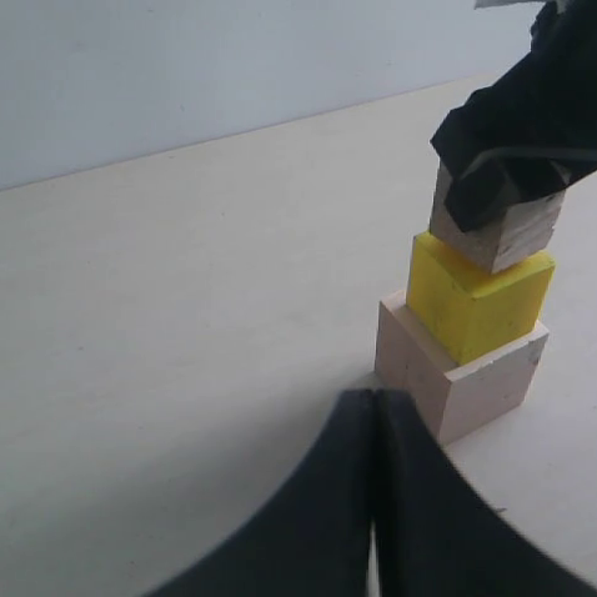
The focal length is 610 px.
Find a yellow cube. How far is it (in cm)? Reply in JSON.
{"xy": [473, 311], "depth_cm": 33.5}
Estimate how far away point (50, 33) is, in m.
0.527
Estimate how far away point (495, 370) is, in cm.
38.4
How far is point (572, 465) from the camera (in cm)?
41.5
